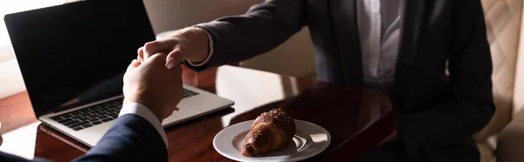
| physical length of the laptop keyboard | 0.28 metres |
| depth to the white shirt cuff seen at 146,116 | 1.16 metres |
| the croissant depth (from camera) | 1.26 metres |
